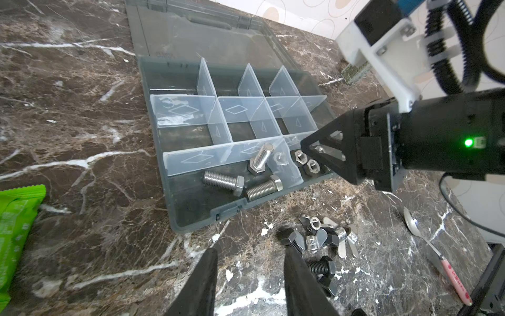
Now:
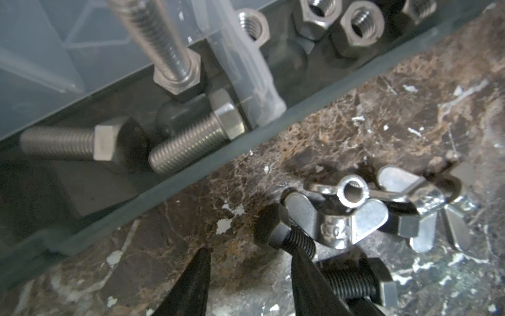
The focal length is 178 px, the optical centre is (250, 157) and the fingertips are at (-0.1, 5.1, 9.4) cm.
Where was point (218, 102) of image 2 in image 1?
[275, 177]
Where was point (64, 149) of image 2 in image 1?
[221, 182]
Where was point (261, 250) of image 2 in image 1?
[279, 247]
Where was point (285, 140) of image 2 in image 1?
[288, 200]
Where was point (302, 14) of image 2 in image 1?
[295, 158]
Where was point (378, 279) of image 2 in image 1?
[328, 261]
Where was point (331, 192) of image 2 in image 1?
[308, 222]
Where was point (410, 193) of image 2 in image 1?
[334, 229]
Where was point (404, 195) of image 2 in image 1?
[332, 228]
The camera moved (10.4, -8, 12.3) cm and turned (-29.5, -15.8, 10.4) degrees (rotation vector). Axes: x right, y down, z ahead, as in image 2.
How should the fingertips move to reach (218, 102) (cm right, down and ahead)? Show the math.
Match in image 1: (275, 177)
Lens distortion: small
Without the rotation = (275, 177) rotated by (29.5, 15.8, -10.4) degrees = (329, 67)
Parallax in x = 329 - 218 = 111 px
Pixels from centre = 329 - 250 = 79 px
Depth = (focal length * move right - pixels from centre * move ahead) / parallax = (178 * 10.4 - 79 * 12.3) / 111 = (1851.2 - 971.7) / 111 = 879.5 / 111 = 7.9 cm
Right of the camera = (x - centre x) * depth / focal length = (218 - 250) * 7.9 / 178 = -1.4 cm
Down from the camera = (y - centre y) * depth / focal length = (102 - 157) * 7.9 / 178 = -2.4 cm
From the fingertips = (right, down, depth) - fingertips = (-1.4, -2.4, 7.9) - (-0.1, 5.1, 9.4) = (-1.3, -7.5, -1.5) cm
Between the fingers? no
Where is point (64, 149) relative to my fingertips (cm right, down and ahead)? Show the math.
Match in image 1: (221, 182)
Lens distortion: small
Without the rotation = (221, 182) rotated by (29.5, 15.8, -10.4) degrees = (267, 87)
Parallax in x = 267 - 64 = 203 px
Pixels from centre = 267 - 250 = 17 px
Depth = (focal length * move right - pixels from centre * move ahead) / parallax = (178 * 10.4 - 17 * 12.3) / 203 = (1851.2 - 209.1) / 203 = 1642.1 / 203 = 8.1 cm
Right of the camera = (x - centre x) * depth / focal length = (64 - 250) * 8.1 / 178 = -8.5 cm
Down from the camera = (y - centre y) * depth / focal length = (149 - 157) * 8.1 / 178 = -0.4 cm
From the fingertips = (right, down, depth) - fingertips = (-8.5, -0.4, 8.1) - (-0.1, 5.1, 9.4) = (-8.4, -5.5, -1.3) cm
Between the fingers? no
